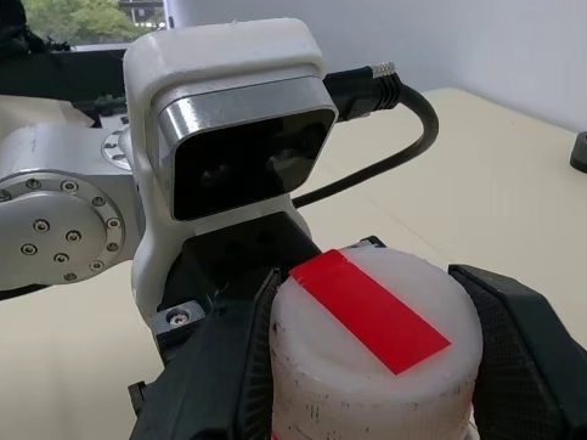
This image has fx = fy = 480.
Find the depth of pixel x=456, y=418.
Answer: 80 mm
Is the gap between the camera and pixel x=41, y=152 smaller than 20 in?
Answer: yes
